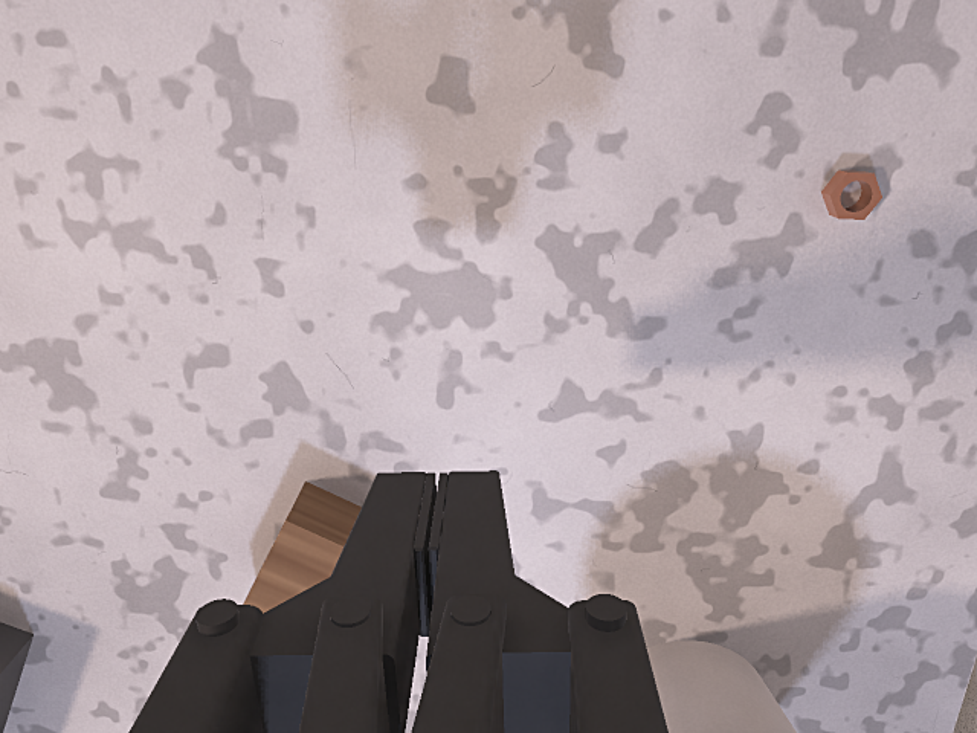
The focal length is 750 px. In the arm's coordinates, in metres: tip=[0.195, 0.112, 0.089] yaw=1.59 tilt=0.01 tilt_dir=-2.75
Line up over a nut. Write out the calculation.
Nut: at (864, 200)
Spot straight below the gripper: (460, 373)
Offset right in the image ≈ 0.089 m
Offset up in the image ≈ 0.038 m
Image right, in the arm's axes = (cos(yaw), sin(yaw)) = (cos(1.59), sin(1.59)) = (-0.019, 1.000)
Image up, in the arm's axes = (-sin(yaw), cos(yaw)) = (-1.000, -0.019)
Move = offset right × image right + offset up × image up = 0.089 × (-0.019, 1.000) + 0.038 × (-1.000, -0.019) = (-0.040, 0.088) m
New position = tip + move = (0.195, 0.112) + (-0.040, 0.088) = (0.155, 0.200) m
Length of the move = √((-0.040)² + 0.088²) = 0.097 m
Lined up to begin with (within 0.02 m)? 0.097 ≥ 0.02, so no
